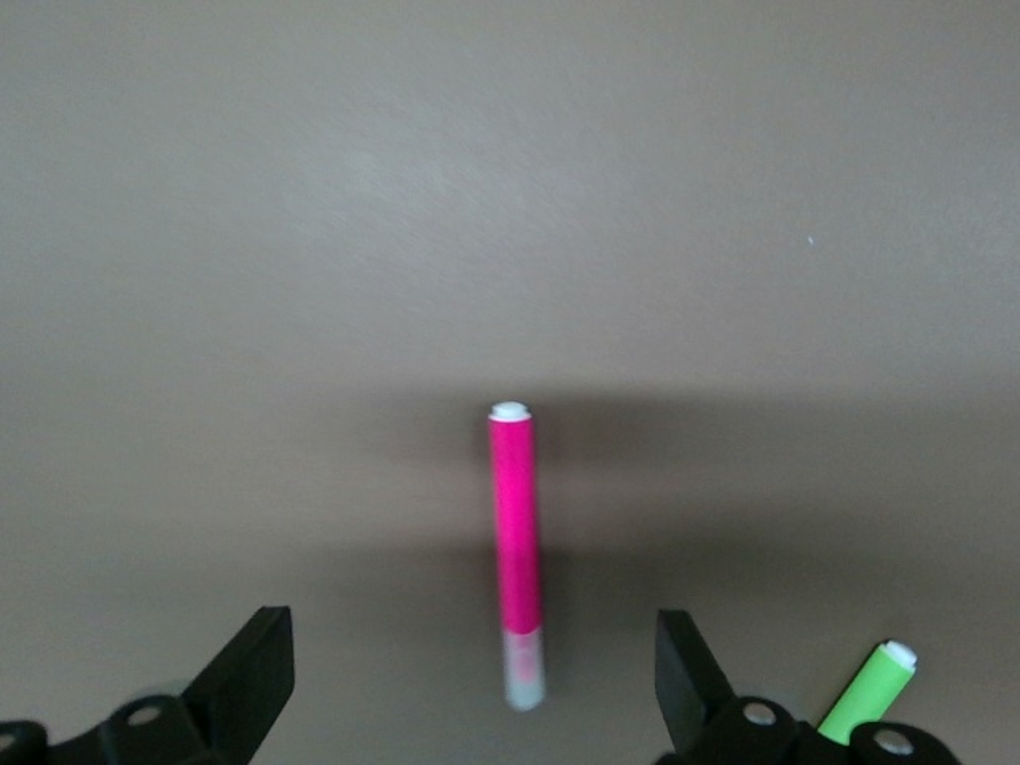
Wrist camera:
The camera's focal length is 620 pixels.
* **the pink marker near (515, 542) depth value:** 24 centimetres.
